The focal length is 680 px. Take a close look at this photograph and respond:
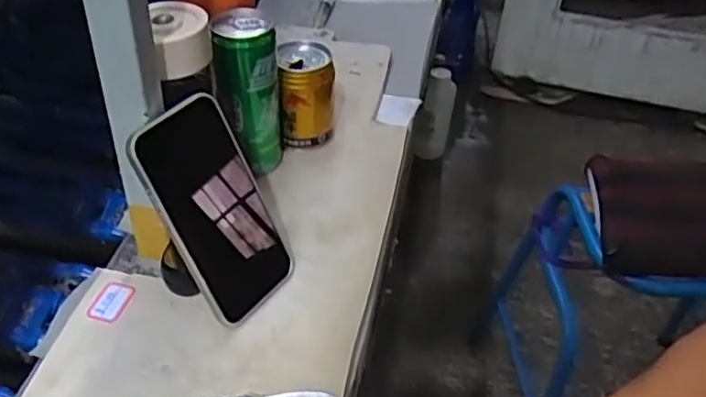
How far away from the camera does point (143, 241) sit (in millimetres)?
535

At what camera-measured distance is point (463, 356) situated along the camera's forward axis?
1.35 meters

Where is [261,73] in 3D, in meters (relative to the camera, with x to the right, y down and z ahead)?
(-0.078, -0.106, 0.576)

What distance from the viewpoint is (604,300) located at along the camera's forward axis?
1.46m

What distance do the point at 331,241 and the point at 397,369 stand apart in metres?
0.78

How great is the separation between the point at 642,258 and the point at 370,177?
1.404ft

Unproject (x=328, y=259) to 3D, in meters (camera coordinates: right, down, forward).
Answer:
(-0.021, 0.050, 0.564)

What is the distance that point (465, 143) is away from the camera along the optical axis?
1.94 meters

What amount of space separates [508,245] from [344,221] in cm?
115.4

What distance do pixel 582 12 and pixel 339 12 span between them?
112.5cm

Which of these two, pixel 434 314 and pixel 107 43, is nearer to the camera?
pixel 107 43

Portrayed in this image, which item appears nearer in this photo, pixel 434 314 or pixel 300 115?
pixel 300 115

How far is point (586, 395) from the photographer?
1277 mm

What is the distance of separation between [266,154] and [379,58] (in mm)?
240

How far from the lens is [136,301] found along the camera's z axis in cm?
52.2

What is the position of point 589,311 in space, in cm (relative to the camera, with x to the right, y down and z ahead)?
(49.0, 23.4, 146.1)

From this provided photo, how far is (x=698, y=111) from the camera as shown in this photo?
1.93m

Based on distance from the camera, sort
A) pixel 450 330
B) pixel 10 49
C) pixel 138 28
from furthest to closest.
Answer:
pixel 450 330
pixel 10 49
pixel 138 28

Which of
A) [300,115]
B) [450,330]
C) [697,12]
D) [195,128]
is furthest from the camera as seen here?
[697,12]

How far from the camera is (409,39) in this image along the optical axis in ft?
3.25

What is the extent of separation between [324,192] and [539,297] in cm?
94.3

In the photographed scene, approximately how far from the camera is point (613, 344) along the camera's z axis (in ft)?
4.75
